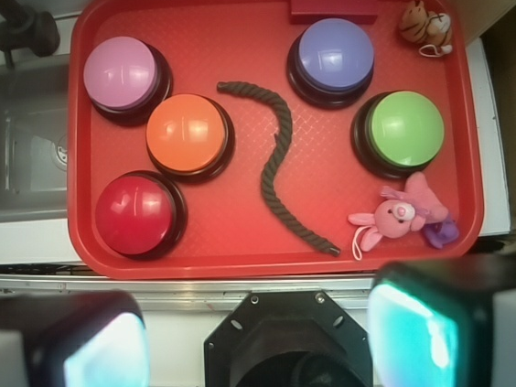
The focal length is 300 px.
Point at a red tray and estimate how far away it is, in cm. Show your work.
Location: (220, 29)
Edge pixels: (69, 136), (473, 117)
Apparent size = sqrt((473 - 69)^2 + (136 - 117)^2) = 404 px
Actual size: about 40.4 cm
Distance = focal length * actual size / apparent size = 300 * 40.4 / 404 = 30.0 cm
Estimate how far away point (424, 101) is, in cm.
27.4
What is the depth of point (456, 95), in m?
0.302
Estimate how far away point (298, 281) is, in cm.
28.6
